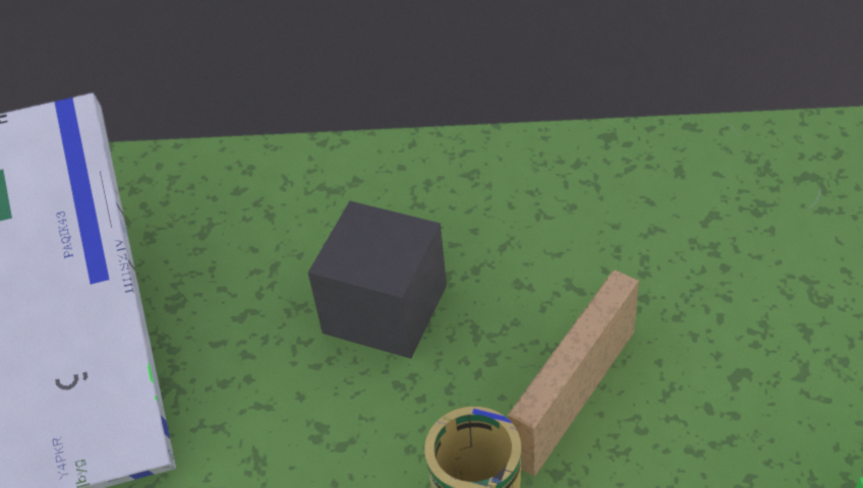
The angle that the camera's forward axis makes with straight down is 41 deg.
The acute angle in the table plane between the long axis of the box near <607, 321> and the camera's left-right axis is 56 deg.
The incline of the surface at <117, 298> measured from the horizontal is 24 deg.
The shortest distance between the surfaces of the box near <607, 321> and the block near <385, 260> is 6cm.
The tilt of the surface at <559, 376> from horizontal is 1 deg.
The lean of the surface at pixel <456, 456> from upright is 2 deg.
